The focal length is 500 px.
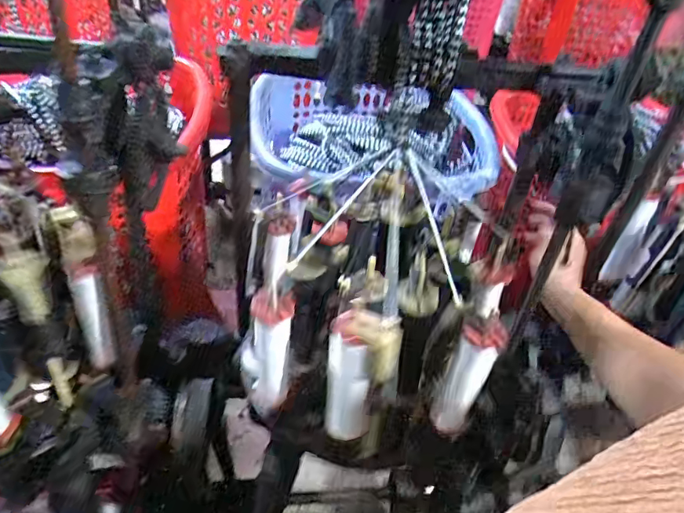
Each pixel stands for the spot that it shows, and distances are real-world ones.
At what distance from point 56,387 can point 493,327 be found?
1.537 feet

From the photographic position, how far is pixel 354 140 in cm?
78.1

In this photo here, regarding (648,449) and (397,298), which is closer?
(648,449)

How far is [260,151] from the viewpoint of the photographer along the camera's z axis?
69.6 centimetres

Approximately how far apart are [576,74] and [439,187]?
0.933ft

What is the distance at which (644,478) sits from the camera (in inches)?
10.33

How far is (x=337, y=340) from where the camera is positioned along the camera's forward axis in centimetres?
44.5

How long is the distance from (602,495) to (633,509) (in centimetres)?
2.2

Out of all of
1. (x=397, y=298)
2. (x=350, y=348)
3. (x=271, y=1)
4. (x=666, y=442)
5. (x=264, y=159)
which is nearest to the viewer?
(x=666, y=442)

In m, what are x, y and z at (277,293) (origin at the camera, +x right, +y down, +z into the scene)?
(-0.059, 0.034, 0.460)

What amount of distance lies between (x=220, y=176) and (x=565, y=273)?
0.668m

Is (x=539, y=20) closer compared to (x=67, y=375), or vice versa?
(x=67, y=375)

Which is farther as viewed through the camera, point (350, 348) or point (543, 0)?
point (543, 0)

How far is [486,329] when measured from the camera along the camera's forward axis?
462mm

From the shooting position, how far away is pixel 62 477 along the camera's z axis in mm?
553

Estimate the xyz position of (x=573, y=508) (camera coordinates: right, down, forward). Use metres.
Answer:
(0.130, 0.142, 0.282)

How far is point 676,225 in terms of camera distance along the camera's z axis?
1.909 ft

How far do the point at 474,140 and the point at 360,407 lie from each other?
1.821 ft

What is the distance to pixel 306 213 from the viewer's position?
0.564 meters

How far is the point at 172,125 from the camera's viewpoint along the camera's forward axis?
2.745 feet

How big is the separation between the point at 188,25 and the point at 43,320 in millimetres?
906

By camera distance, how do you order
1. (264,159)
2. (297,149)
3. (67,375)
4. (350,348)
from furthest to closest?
(297,149)
(264,159)
(67,375)
(350,348)

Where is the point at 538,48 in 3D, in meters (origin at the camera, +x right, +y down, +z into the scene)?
(0.466, -0.494, 1.190)
